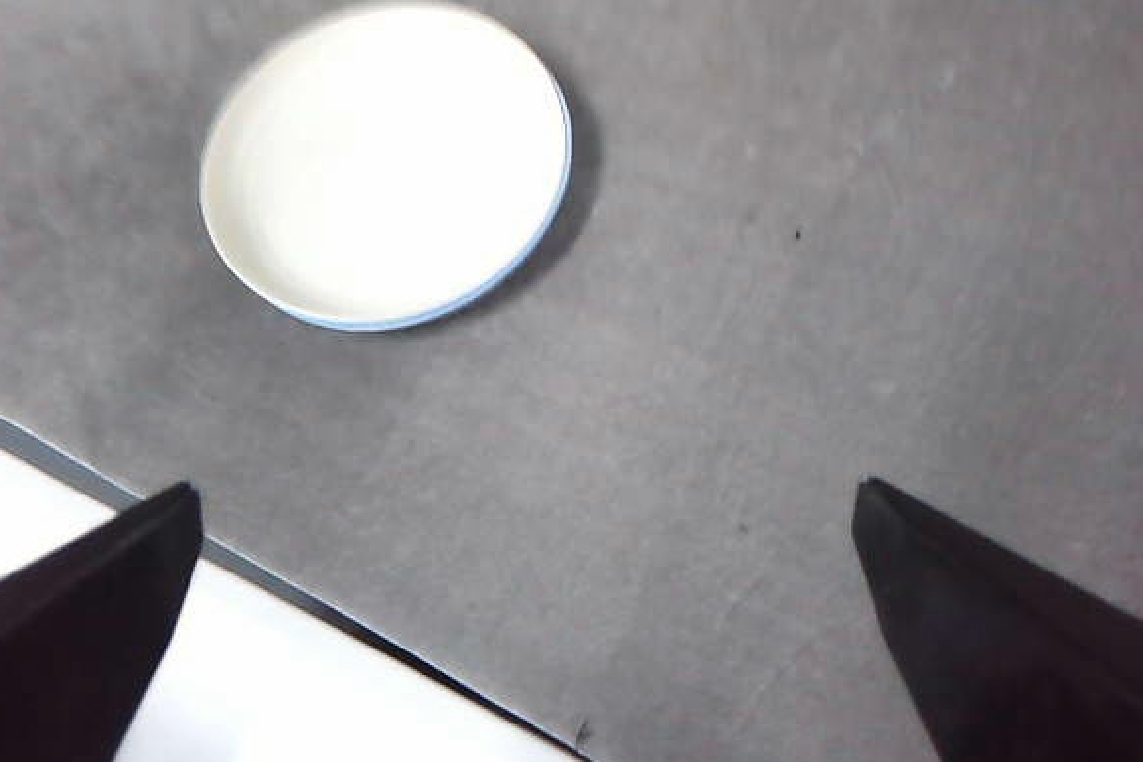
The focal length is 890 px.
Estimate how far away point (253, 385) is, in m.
0.474
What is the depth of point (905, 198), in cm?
43.9
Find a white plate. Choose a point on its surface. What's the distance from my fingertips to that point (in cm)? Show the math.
Where the fingertips would meet: at (534, 509), depth ≈ 12.3 cm
White plate: at (385, 168), depth ≈ 51.0 cm
Ahead = object depth - fingertip depth = 51.0 - 12.3 = 38.7 cm
Right of the fingertips ≈ -8.2 cm
Down from the fingertips ≈ -10.2 cm
Total distance = sqrt(ahead^2 + right^2 + down^2) = sqrt(38.7^2 + (-8.2)^2 + (-10.2)^2) = 40.9 cm
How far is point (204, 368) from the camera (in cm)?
48.6
